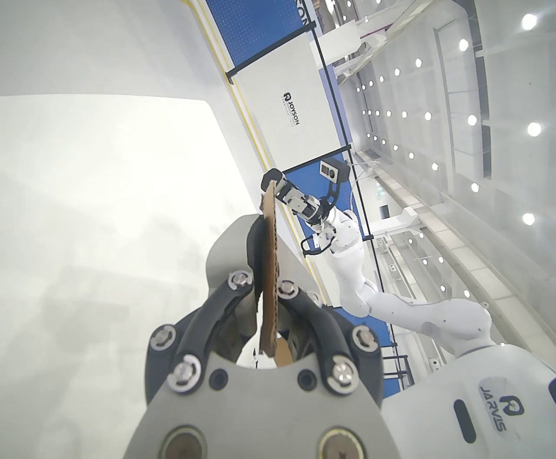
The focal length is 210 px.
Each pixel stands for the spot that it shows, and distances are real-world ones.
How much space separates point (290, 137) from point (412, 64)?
4.141m

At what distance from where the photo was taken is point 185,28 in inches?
76.14

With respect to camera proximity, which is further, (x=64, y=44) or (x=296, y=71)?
(x=296, y=71)

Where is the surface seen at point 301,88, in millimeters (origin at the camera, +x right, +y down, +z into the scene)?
(445, -1815, 2543)

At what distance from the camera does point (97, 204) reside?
0.852ft

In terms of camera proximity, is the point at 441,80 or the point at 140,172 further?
the point at 441,80

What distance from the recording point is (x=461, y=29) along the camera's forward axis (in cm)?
303.3

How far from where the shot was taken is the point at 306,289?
0.090m

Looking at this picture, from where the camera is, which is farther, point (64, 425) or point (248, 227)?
point (64, 425)

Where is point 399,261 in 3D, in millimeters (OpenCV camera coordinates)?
(3800, 802, 5782)

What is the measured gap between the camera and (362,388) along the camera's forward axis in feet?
0.182

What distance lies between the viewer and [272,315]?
0.089 meters

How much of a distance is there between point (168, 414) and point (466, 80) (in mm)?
5679

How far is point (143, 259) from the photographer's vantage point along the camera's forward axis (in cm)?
30.3

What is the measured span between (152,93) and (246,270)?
1.669 meters

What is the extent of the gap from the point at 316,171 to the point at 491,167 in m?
3.500

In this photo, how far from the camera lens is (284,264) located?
0.103m
